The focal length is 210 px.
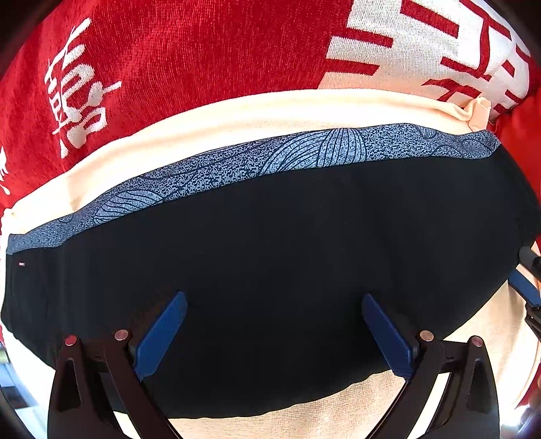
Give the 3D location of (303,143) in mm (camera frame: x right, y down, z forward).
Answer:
(22, -59, 134)

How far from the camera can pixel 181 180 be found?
5.21 inches

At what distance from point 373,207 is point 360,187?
0.053 ft

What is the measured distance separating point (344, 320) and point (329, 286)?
0.023 metres

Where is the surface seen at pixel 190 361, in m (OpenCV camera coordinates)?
(-0.050, 0.081, 0.101)

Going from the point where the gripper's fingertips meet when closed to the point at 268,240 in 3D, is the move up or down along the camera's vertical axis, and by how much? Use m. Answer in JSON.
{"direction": "up", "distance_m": 0.028}

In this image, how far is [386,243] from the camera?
0.382 ft

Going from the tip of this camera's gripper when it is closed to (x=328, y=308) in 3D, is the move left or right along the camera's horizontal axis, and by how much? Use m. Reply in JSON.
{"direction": "right", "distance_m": 0.033}

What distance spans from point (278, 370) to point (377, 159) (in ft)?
0.517

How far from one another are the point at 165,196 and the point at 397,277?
0.164 metres

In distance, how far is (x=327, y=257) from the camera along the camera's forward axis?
120 millimetres

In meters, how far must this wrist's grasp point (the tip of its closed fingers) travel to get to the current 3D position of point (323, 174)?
0.079

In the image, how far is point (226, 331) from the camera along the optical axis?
11.0 centimetres

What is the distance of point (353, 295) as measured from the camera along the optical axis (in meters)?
0.112

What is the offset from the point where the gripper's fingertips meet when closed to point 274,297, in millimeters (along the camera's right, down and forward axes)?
(2, 5, -14)

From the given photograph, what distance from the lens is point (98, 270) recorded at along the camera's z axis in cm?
11.7

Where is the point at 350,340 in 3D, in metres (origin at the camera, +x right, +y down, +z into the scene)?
(0.047, 0.067, 0.105)

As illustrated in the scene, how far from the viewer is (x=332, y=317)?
111 mm

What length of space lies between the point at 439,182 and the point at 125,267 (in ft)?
0.826

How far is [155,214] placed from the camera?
13.0cm

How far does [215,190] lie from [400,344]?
13.4cm

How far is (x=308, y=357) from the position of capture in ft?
0.342
